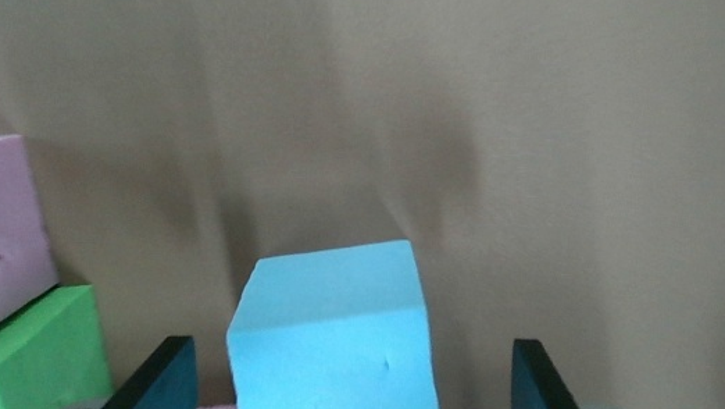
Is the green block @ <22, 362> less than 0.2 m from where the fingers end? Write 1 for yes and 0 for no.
1

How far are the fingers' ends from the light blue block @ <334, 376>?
Approx. 16 mm

